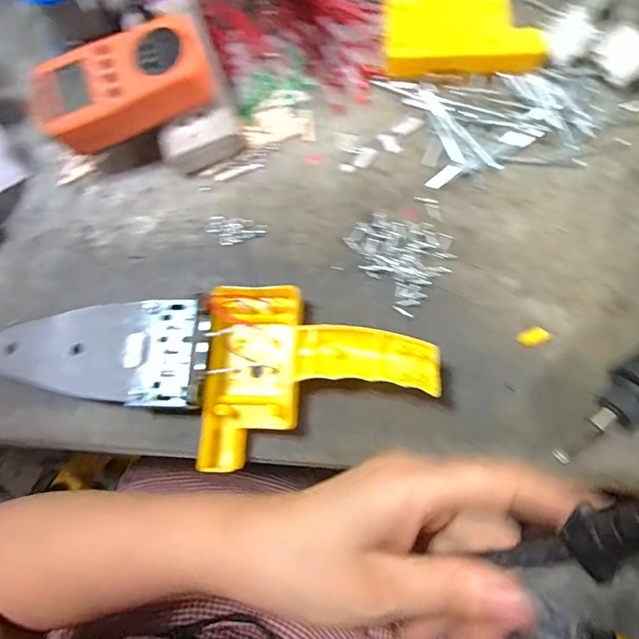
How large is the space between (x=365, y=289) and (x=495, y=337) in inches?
4.08

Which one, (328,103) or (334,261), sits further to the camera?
(328,103)

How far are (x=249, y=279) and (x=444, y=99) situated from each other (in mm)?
230

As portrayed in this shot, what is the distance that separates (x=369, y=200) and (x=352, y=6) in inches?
7.65

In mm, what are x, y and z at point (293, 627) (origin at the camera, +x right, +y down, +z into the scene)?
(-20, 241, 342)

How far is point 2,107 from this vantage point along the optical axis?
15.61 inches

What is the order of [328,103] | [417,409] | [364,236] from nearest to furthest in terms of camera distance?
[417,409], [364,236], [328,103]

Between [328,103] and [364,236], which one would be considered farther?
[328,103]

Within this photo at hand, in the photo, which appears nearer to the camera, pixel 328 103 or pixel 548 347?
pixel 548 347

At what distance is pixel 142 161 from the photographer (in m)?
0.373

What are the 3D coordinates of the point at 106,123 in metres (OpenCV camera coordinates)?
(-0.156, -0.145, 0.328)

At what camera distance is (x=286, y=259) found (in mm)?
350

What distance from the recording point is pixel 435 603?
0.501 feet

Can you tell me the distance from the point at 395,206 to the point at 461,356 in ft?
0.433

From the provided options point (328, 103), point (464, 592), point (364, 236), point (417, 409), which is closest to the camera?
point (464, 592)

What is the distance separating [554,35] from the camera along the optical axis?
36.6cm

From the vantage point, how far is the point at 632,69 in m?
0.373

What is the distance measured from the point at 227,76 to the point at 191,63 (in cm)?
5.5

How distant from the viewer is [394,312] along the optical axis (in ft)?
1.091

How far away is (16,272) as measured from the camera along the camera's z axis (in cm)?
35.1

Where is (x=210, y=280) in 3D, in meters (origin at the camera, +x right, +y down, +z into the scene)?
(-0.086, -0.031, 0.349)

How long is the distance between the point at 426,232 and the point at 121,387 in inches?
9.94

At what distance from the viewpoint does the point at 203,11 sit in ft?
1.304
